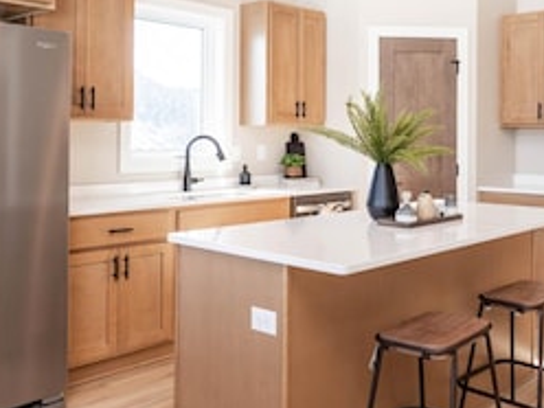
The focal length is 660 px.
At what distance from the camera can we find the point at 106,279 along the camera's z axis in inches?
144

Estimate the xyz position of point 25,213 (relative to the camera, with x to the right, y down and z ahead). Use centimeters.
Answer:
(-109, 3, 317)

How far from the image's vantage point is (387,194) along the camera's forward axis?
9.52ft

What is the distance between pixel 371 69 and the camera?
16.2 ft

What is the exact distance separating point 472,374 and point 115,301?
74.5 inches

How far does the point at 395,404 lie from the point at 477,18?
10.8ft

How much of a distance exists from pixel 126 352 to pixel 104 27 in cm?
183

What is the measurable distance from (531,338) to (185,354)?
1.93 meters

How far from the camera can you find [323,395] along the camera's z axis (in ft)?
7.70

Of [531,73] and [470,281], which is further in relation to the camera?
[531,73]

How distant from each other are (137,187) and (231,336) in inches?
89.5

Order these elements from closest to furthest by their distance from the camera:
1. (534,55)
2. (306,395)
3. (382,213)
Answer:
(306,395) < (382,213) < (534,55)

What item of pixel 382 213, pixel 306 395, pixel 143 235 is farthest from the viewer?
pixel 143 235

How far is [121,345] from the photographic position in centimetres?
376

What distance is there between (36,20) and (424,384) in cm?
276

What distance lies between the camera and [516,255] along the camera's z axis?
3.36 m

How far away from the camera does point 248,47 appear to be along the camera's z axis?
493cm

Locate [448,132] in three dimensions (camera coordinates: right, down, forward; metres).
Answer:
(1.38, -0.56, 5.00)

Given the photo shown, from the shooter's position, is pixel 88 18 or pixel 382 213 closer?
pixel 382 213

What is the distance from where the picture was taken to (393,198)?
9.49ft

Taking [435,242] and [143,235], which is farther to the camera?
[143,235]

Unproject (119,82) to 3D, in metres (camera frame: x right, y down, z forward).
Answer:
(-0.88, -0.73, 4.03)

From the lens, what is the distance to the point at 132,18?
4036mm
